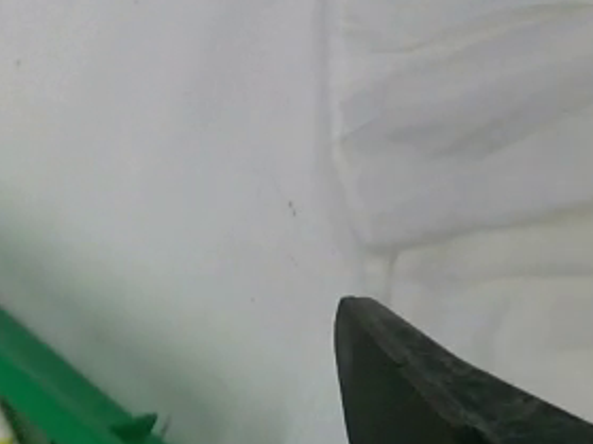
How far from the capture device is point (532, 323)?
0.273m

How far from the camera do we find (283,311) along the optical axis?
12.13 inches

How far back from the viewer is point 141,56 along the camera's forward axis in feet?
1.131

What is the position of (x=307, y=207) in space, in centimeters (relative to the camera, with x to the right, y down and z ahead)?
(0.3, -0.5, 30.8)

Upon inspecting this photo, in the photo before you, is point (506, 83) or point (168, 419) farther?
point (168, 419)

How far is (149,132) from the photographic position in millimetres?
339

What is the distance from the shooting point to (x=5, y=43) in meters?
0.378

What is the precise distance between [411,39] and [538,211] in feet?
0.242

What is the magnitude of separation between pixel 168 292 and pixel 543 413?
0.248 m

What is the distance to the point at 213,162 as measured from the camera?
32.6 centimetres

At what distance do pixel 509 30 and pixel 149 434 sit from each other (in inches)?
7.80

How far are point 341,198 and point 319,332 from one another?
0.049m

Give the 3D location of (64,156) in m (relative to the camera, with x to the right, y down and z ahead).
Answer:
(-0.102, -0.029, 0.357)

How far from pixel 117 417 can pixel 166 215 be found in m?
0.082

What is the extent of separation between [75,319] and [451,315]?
0.158 meters

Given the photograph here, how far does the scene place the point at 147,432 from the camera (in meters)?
0.313

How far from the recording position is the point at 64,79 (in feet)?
1.184

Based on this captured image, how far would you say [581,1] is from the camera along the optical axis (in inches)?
10.84

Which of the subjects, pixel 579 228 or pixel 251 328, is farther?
pixel 251 328

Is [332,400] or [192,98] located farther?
[192,98]

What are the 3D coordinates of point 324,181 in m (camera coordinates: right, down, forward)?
(0.009, -0.015, 0.306)
